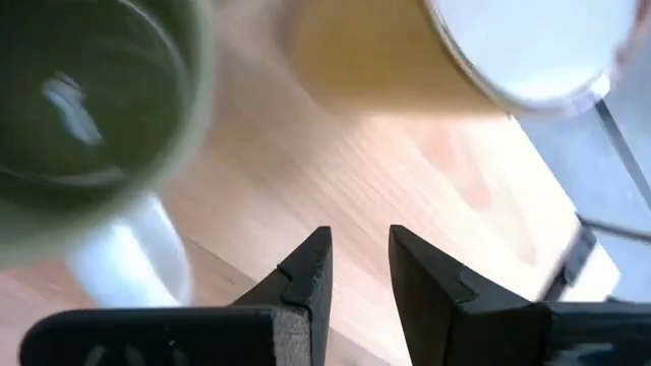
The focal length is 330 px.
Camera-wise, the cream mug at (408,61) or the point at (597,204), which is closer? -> cream mug at (408,61)
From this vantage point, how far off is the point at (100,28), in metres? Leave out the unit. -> 0.14
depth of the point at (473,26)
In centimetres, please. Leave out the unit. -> 7
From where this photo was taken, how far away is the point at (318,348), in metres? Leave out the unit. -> 0.07
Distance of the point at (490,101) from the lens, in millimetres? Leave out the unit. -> 82
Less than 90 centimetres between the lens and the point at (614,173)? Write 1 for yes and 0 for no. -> 0
